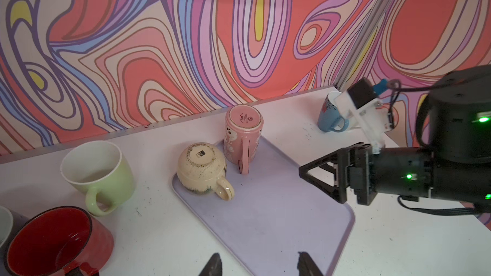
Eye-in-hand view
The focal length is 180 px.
**If you edit the photo so the cream mug at (201, 167) and the green mug at (96, 170) trade places, would the cream mug at (201, 167) then be on the left or right of the green mug at (96, 170)?**
left

**If a card slides sideways across the lens and the green mug at (96, 170) is still visible after the pink ghost-patterned mug at (245, 121) is hidden, which side did the card come from, right or left?**
right

**Suppose a straight sweep across the picture passes the red mug at (61, 247) and then the pink ghost-patterned mug at (245, 121). Does it end on the left or right side?**
right

